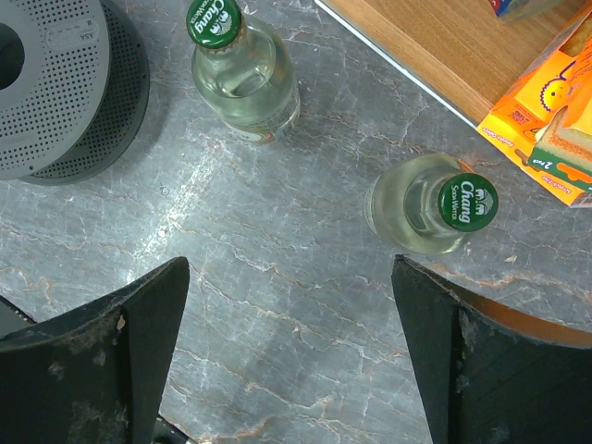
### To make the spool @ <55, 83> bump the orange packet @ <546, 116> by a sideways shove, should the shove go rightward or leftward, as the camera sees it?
rightward

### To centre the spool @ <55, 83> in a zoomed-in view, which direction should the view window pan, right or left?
left

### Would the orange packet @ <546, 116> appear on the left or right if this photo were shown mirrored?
left

